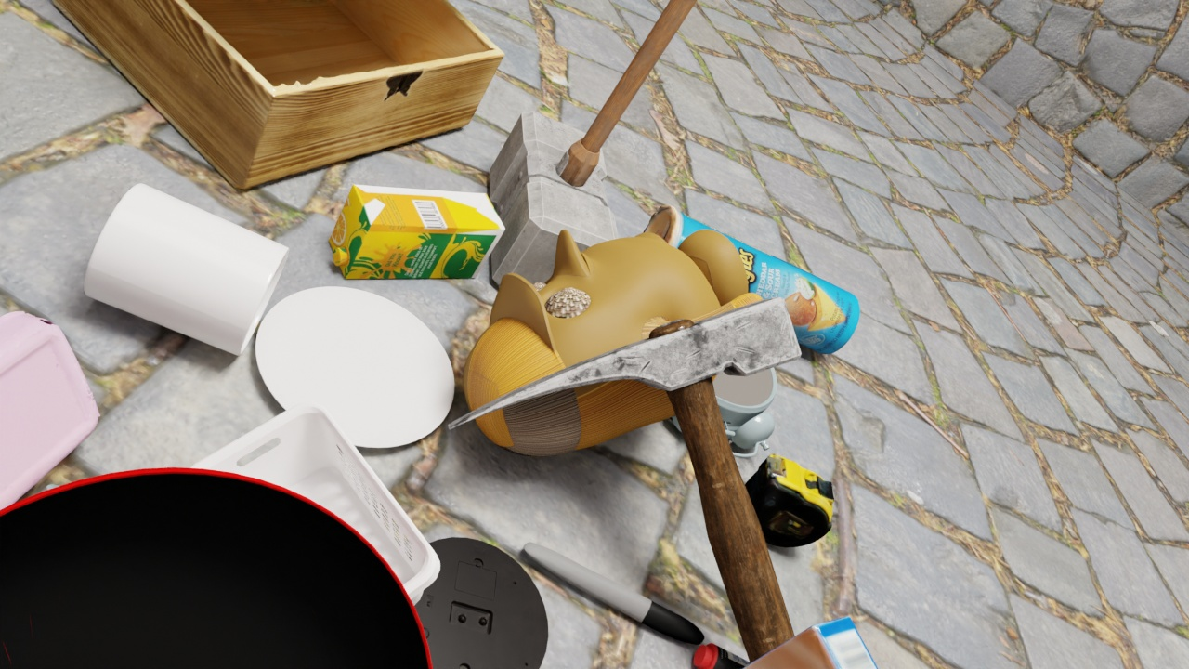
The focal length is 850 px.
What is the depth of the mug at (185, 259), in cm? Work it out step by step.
Opposite edges: (100, 233), (266, 306)
Actual span ≈ 11.4 cm
Span in pixels = √((266 − 100)² + (306 − 233)²) = 181 px
Depth = focal length × actual span ÷ span in pixels = 850 × 11.4 ÷ 181 = 53.5 cm
